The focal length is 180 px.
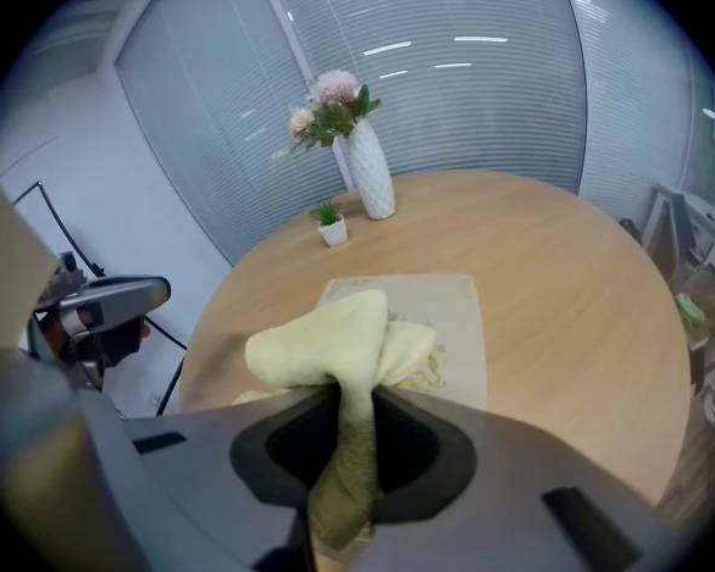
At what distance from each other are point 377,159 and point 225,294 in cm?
45.4

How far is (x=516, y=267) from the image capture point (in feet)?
0.620

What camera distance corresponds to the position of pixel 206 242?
1092mm

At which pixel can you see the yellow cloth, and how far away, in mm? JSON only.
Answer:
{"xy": [331, 336], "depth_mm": 110}

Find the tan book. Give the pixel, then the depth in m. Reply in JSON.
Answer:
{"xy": [455, 316], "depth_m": 0.127}

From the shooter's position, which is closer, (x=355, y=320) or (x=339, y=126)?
(x=355, y=320)

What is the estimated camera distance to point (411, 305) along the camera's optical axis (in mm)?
148

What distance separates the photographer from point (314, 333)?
0.381 ft

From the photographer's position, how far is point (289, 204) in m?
0.857

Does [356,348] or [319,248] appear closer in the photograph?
[356,348]

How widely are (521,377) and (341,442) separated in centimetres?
14.8

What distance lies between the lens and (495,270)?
0.198 metres

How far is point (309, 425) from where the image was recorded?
0.068 metres

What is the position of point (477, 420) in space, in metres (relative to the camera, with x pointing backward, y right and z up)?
(-0.052, 0.045, -0.050)

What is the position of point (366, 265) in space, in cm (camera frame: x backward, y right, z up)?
(-28.6, 1.4, 3.3)

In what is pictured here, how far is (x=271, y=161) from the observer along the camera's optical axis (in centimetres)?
71.3

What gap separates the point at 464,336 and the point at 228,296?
0.455 m

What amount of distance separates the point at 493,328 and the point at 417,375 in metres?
0.104

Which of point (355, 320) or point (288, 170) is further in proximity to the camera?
point (288, 170)
